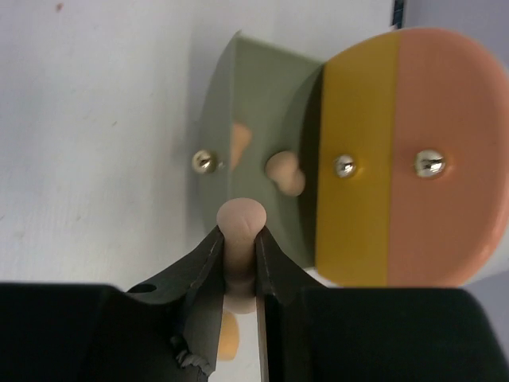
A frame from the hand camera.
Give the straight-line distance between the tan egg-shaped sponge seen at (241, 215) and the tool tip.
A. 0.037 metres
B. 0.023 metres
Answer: B. 0.023 metres
